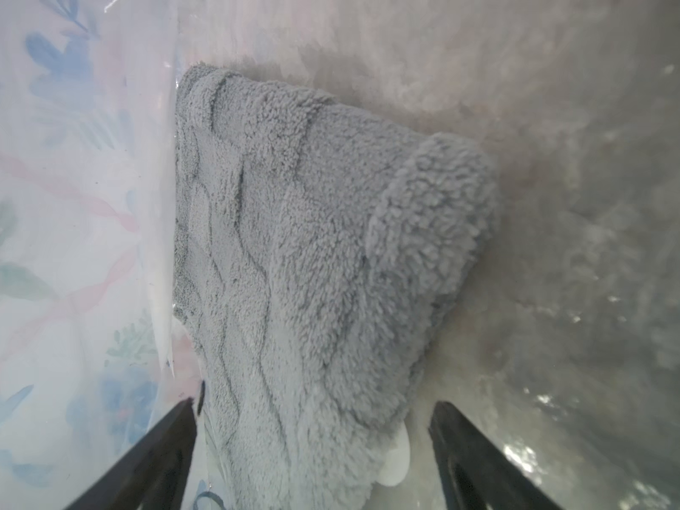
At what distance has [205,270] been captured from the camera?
0.876 ft

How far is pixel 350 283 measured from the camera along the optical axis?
10.1 centimetres

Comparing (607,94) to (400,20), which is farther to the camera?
(400,20)

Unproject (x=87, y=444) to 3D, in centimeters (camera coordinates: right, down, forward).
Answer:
(-42.7, 29.9, 45.1)

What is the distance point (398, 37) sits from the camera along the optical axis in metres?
0.133

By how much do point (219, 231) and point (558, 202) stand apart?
20.7 cm

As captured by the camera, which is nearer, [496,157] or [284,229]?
[496,157]

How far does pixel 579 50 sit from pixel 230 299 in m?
0.214

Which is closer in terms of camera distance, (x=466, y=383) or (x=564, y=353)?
(x=564, y=353)

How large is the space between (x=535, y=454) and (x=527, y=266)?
59 millimetres

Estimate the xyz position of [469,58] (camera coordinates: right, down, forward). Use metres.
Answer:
(0.048, -0.068, 0.110)

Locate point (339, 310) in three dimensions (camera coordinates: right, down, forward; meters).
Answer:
(-0.001, 0.019, 0.105)

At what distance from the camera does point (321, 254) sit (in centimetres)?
11.1

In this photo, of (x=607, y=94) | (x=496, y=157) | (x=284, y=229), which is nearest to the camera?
(x=607, y=94)

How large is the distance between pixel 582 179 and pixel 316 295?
0.091m

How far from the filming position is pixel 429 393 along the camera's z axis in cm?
13.0

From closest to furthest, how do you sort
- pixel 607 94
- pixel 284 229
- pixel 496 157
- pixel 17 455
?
pixel 607 94 < pixel 496 157 < pixel 284 229 < pixel 17 455

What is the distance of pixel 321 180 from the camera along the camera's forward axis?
0.381ft

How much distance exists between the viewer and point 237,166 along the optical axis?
177 millimetres

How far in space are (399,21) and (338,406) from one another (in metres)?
0.158

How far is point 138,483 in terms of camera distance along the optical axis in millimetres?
61

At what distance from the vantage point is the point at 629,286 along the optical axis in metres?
0.082

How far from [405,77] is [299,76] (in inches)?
3.74
